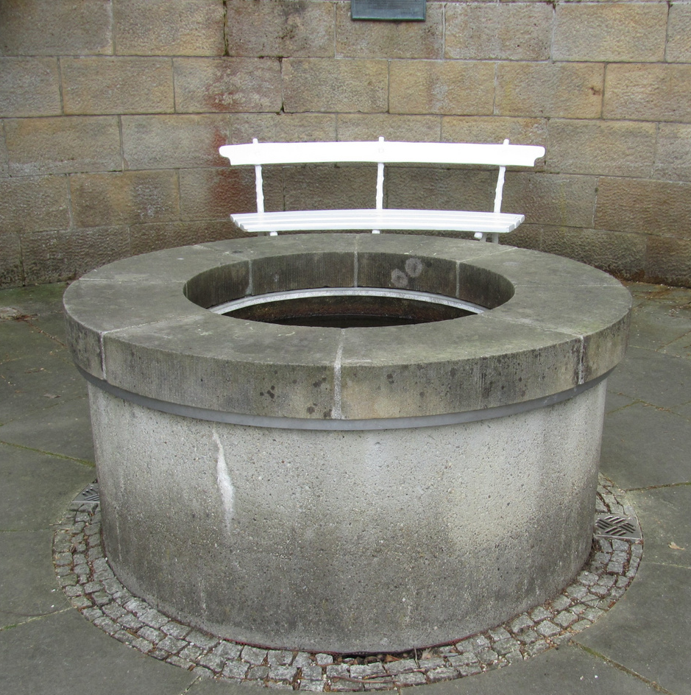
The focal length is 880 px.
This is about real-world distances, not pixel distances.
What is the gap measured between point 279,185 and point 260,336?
469 cm

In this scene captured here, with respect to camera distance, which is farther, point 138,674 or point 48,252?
point 48,252

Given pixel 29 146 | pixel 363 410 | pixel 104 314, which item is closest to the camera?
pixel 363 410

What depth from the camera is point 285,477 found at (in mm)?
2628

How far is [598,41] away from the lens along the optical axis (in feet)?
22.0

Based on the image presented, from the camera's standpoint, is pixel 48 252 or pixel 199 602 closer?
pixel 199 602

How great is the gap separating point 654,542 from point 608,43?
4.53 m

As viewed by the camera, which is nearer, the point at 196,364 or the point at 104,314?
the point at 196,364

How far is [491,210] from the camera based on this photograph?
727 centimetres

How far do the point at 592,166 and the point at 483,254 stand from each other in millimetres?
3387

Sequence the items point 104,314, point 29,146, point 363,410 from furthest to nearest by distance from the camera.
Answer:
1. point 29,146
2. point 104,314
3. point 363,410

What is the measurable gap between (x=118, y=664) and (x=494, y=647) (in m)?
1.19

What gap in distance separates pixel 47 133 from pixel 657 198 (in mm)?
4686

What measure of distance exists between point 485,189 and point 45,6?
3.61m

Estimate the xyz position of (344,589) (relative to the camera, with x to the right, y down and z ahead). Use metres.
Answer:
(0.00, 0.75, 2.72)

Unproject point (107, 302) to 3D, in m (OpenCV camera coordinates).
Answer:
(-0.87, -0.16, 3.21)

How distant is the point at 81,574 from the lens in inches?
127

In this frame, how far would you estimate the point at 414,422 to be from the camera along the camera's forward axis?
8.40ft

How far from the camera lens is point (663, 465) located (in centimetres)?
409

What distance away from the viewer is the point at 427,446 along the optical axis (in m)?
2.62

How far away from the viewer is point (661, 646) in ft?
9.24

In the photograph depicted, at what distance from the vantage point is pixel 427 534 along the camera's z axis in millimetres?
2706

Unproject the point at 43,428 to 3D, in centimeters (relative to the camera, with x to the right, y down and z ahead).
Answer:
(-153, 41, 448)
